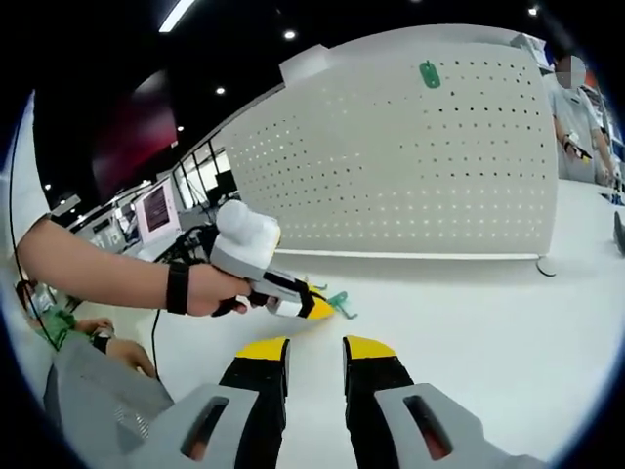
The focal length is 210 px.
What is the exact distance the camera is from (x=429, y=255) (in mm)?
344

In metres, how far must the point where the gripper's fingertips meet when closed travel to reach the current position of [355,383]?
0.065

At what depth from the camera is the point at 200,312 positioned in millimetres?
200

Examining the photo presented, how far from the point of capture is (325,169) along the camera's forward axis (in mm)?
371

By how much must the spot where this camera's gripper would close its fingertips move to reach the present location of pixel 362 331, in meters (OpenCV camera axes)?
(0.051, 0.064, 0.122)

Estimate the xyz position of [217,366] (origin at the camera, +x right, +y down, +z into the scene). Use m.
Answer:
(-0.146, 0.187, 0.240)

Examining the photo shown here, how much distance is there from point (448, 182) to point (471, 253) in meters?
0.138

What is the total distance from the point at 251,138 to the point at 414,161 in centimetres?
35.2

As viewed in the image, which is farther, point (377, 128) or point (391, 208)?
point (391, 208)

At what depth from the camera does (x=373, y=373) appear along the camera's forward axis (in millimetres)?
68

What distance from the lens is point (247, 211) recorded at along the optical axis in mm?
198

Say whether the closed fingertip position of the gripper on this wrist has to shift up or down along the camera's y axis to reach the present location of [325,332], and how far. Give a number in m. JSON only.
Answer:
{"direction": "down", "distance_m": 0.071}

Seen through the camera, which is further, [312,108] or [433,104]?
[312,108]

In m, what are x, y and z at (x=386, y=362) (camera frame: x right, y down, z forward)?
(0.030, 0.053, 0.075)

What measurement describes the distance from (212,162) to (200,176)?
682 mm

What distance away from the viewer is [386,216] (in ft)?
1.169

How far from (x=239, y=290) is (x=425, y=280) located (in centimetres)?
27.5

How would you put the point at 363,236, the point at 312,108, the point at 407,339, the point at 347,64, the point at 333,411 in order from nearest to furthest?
the point at 333,411 → the point at 407,339 → the point at 347,64 → the point at 312,108 → the point at 363,236

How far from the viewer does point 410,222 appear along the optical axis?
336 mm

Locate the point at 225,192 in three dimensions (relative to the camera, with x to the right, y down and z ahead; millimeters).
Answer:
(-1302, -694, 2714)

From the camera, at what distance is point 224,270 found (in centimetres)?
20.6

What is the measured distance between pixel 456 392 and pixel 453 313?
11.7 centimetres

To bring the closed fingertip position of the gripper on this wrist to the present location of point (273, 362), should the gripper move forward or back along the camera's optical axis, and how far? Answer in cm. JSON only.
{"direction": "back", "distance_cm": 5.4}

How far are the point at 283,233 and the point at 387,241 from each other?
25.5 cm

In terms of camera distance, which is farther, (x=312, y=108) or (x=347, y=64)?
(x=312, y=108)

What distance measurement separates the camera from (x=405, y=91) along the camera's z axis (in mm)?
230

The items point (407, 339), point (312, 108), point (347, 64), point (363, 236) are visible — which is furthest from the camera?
point (363, 236)
